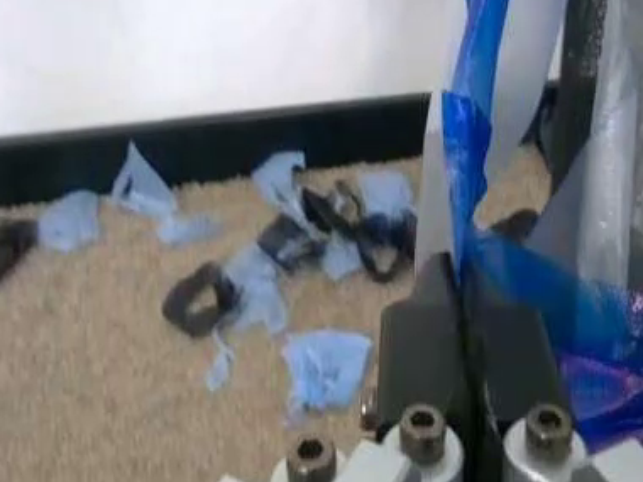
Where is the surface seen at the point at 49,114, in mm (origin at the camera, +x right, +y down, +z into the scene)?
(-226, -79, 512)

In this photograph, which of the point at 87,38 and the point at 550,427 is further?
the point at 87,38

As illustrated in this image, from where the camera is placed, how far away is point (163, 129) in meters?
0.522

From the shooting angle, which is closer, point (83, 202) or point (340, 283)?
point (340, 283)

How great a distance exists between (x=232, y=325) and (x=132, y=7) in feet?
0.690

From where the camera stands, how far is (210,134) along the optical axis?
1.731ft

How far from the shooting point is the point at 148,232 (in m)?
0.511

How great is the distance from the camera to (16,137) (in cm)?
51.8

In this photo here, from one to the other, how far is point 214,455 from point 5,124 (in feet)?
0.991

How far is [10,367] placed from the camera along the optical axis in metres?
0.425

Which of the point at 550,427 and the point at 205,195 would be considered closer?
the point at 550,427

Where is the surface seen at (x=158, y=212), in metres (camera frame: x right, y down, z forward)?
(-0.142, -0.018, 0.521)

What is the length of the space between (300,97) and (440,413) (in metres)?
0.454

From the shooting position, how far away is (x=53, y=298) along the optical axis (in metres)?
0.471

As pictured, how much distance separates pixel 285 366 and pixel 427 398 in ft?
1.044

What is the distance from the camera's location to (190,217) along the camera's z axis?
51.6cm

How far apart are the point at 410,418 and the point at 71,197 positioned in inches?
20.09

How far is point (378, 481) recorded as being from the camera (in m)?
0.073

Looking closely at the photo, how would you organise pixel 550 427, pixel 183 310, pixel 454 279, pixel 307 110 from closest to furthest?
pixel 550 427 < pixel 454 279 < pixel 183 310 < pixel 307 110

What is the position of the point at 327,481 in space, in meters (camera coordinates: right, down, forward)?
(0.001, 0.028, 0.085)

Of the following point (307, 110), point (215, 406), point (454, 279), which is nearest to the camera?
point (454, 279)

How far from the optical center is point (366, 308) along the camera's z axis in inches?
17.12

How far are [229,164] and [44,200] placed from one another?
0.165m
